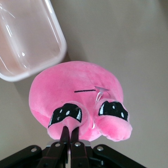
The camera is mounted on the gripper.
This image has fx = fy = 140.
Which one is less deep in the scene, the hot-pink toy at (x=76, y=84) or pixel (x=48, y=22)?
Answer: the hot-pink toy at (x=76, y=84)
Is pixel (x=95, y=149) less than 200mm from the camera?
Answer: yes
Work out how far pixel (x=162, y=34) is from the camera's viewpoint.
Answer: approximately 530mm
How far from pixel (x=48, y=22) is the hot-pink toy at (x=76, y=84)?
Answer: approximately 408mm
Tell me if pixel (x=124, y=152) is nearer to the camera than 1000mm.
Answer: yes
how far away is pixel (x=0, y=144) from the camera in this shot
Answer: approximately 576mm
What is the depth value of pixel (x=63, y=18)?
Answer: approximately 518mm
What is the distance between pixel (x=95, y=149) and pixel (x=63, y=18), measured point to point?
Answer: approximately 518mm
